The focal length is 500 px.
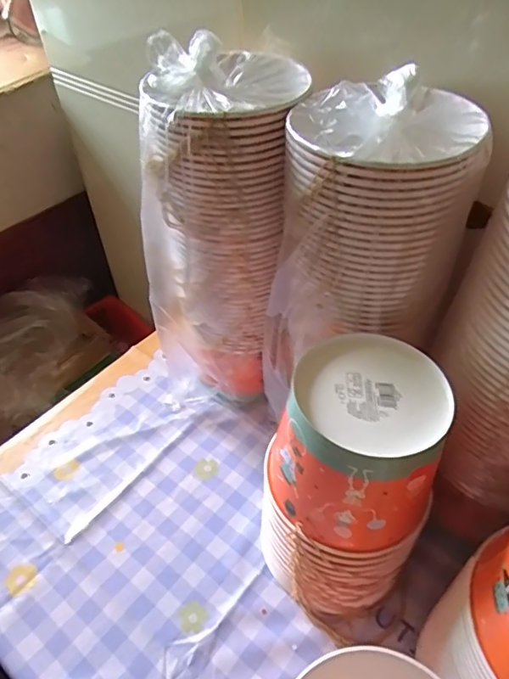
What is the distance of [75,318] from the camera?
114.2cm

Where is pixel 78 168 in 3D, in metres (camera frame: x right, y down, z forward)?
(-0.434, -0.422, 1.240)

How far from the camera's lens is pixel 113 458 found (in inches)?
27.90

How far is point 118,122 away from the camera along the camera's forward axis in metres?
1.150

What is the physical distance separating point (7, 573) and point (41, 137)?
0.879 metres

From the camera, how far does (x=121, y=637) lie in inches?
21.64

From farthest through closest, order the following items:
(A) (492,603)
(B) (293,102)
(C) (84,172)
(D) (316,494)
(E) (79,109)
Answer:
(C) (84,172) → (E) (79,109) → (B) (293,102) → (D) (316,494) → (A) (492,603)

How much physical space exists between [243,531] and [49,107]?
937 millimetres

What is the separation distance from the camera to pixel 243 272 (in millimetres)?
581

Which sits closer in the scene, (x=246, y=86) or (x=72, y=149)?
(x=246, y=86)

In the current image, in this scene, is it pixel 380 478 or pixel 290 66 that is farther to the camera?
pixel 290 66

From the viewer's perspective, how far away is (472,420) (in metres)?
0.458

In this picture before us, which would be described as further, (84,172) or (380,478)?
(84,172)

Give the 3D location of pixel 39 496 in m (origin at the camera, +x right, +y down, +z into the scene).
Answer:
(-0.283, 0.206, 0.662)

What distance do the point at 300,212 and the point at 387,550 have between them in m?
0.323

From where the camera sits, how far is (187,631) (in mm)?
551

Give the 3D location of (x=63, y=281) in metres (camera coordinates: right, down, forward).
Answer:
(-0.472, -0.143, 1.239)

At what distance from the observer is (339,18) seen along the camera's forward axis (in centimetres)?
66.4

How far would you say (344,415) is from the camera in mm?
407

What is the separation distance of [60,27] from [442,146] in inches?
90.43

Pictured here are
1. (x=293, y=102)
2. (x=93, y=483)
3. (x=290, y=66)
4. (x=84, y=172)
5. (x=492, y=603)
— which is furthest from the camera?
(x=84, y=172)

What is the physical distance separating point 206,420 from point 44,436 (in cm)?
23.7

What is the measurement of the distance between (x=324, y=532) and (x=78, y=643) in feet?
1.039
